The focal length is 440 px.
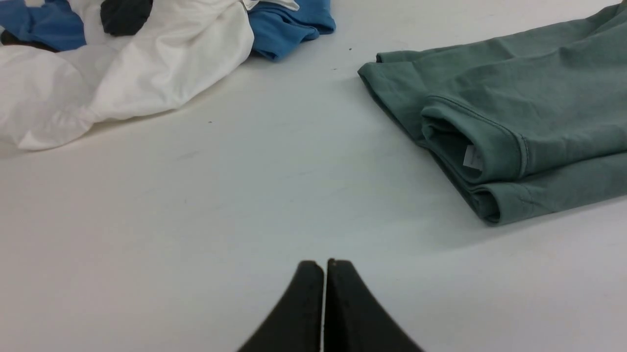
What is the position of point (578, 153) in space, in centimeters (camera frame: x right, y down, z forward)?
(16.5, -1.7, 27.9)

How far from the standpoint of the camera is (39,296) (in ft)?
0.908

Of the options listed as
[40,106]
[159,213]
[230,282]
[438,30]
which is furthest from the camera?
[438,30]

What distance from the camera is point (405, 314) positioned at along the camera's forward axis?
24.3 cm

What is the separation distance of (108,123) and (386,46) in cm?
29.9

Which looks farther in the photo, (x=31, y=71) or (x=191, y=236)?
(x=31, y=71)

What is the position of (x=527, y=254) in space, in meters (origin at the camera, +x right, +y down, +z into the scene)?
(0.127, 0.044, 0.265)

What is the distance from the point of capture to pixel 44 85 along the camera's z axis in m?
0.452

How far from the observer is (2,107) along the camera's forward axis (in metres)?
0.416

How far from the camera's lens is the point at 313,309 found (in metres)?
0.088

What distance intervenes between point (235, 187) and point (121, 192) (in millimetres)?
90

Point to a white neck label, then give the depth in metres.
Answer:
[472, 157], 0.296 metres

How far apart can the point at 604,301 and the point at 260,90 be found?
33.2 cm

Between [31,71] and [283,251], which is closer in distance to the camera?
[283,251]

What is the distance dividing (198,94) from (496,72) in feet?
0.916

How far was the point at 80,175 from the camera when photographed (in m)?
0.366

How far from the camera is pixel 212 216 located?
31.5cm

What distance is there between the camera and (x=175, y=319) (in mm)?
256
